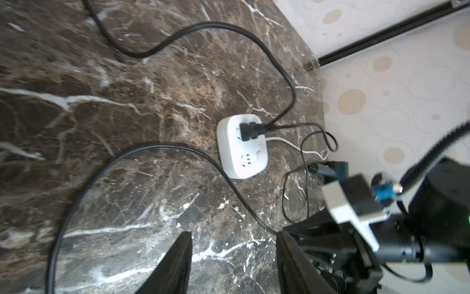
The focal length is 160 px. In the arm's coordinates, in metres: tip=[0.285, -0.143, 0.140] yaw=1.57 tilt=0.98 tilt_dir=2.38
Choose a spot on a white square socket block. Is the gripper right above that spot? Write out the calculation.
White square socket block: at (243, 156)
Where the gripper would land: (149, 210)
Error right in the picture ≈ 0.128 m
Error up in the picture ≈ 0.065 m
Picture right, in the arm's axes = (cos(yaw), sin(yaw)) = (cos(1.57), sin(1.57)) = (0.001, 1.000)
Picture up, in the arm's axes = (-sin(yaw), cos(yaw)) = (-1.000, 0.001)
Move = error right * picture right + error up * picture up = 0.128 * (0.001, 1.000) + 0.065 * (-1.000, 0.001) = (-0.065, 0.128) m
Goal = tip + move = (0.285, -0.143) + (-0.065, 0.128) = (0.220, -0.015) m
Distance to move = sqrt((-0.065)^2 + 0.128^2) = 0.144 m
Lined up (within 0.02 m)? 0.144 >= 0.02, so no
